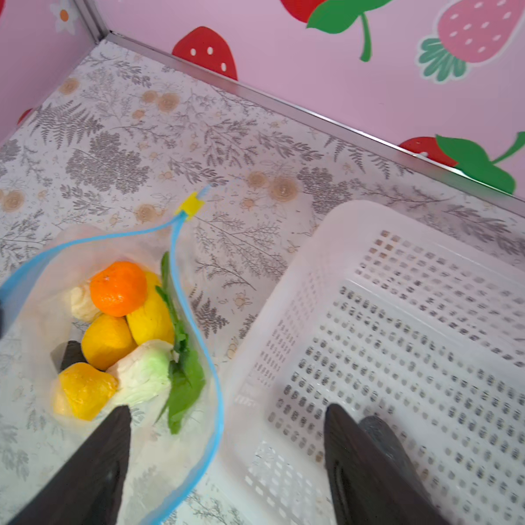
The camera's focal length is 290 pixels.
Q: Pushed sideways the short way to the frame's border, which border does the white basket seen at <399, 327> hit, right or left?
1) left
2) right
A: 2
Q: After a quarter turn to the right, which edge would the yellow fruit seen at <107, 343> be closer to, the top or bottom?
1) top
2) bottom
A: 1
